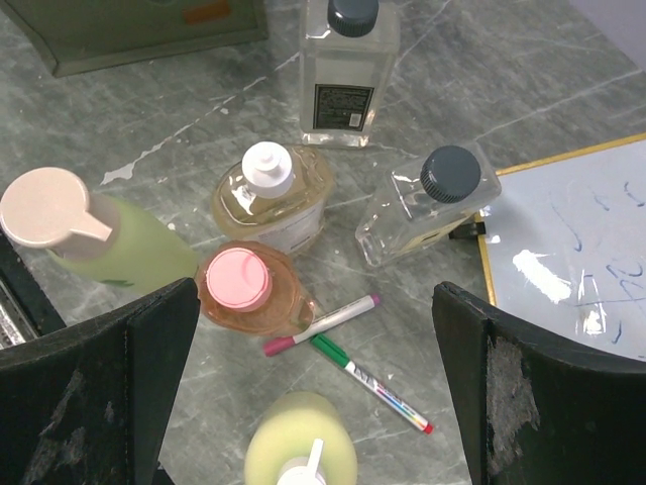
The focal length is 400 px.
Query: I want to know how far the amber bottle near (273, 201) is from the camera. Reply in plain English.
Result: Roughly 0.26 metres from the viewpoint.
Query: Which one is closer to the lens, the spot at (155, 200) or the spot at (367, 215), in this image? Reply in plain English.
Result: It's the spot at (367, 215).
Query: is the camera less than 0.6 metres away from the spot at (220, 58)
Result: Yes
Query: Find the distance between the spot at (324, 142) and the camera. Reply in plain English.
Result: The spot at (324, 142) sits about 0.43 metres away.
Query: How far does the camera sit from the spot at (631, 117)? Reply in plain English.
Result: 0.48 metres or so.
